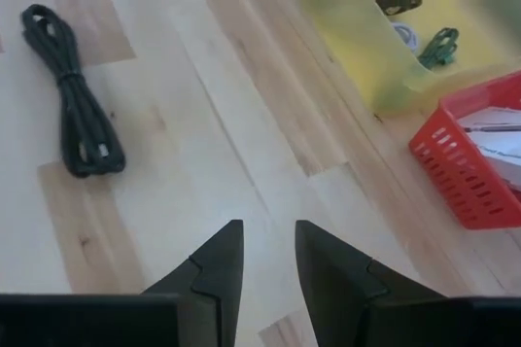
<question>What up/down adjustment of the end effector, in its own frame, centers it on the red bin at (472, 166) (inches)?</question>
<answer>down 0.8</answer>
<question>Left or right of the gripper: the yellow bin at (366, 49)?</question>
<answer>right</answer>
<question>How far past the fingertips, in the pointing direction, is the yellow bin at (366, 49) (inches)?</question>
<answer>8.2</answer>
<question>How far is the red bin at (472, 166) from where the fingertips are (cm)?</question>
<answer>21.0</answer>
